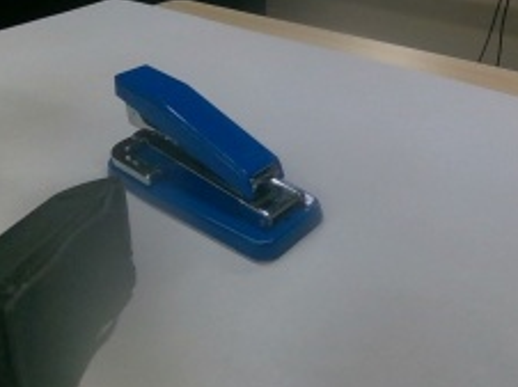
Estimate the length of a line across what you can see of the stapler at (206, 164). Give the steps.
Physical size: about 5.9 cm
Opposite edges: (169, 211), (237, 125)
Size in pixels = sqrt((237 - 169)^2 + (211 - 125)^2) = 110 px
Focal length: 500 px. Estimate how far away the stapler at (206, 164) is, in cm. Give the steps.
Depth = focal length * physical size / size in pixels = 500 * 5.9 / 110 = 26.8 cm
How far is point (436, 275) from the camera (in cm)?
22.9
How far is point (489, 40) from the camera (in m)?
1.425
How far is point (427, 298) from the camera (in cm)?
21.8
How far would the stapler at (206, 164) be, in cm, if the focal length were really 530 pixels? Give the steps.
Depth = focal length * physical size / size in pixels = 530 * 5.9 / 110 = 28.4 cm
